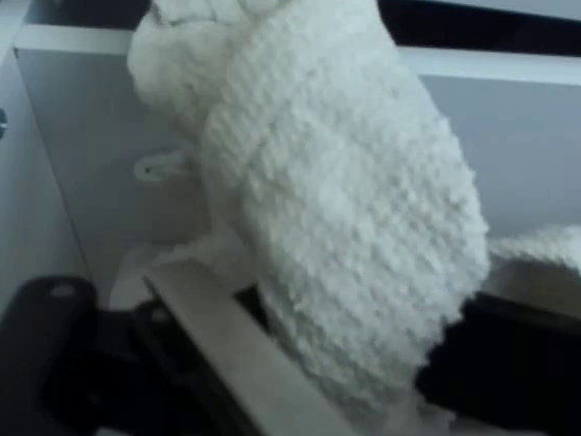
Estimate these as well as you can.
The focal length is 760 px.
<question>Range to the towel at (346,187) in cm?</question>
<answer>12.7</answer>
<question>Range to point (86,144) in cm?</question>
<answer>20.7</answer>
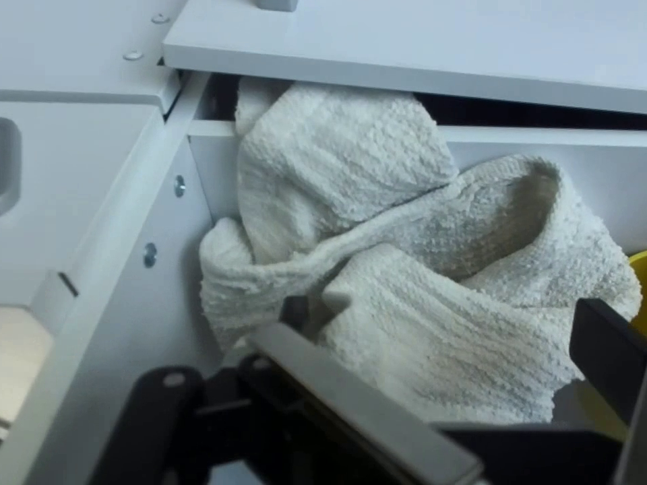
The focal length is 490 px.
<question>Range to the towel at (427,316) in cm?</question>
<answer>17.8</answer>
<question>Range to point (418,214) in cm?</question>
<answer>19.2</answer>
